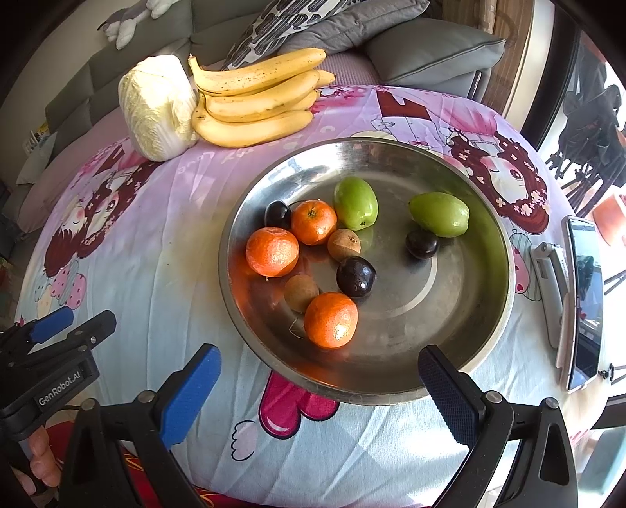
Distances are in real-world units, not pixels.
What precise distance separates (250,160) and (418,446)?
32.2cm

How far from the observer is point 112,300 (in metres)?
0.192

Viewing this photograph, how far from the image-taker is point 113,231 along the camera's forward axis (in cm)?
23.7

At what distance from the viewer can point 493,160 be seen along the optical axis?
0.226 metres

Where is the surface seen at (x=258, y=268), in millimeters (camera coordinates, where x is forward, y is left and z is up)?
(169, 43, 5)

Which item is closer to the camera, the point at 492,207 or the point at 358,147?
the point at 492,207

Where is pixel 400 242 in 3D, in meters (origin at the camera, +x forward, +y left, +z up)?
(0.193, -0.070, 0.028)

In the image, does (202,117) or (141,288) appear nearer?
(141,288)

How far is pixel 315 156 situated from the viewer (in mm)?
214

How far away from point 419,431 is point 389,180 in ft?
0.731

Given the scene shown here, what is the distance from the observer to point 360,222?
180 millimetres

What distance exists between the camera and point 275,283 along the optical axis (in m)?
0.183

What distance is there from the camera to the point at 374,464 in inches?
4.72

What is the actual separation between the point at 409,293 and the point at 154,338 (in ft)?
0.716

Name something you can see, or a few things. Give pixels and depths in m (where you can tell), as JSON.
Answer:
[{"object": "steel bowl", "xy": [481, 219], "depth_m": 0.173}, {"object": "stand", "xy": [551, 293]}]

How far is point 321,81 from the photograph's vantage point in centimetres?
26.7

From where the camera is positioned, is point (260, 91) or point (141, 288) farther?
point (260, 91)

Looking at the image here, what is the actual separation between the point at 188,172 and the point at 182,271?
0.149 meters
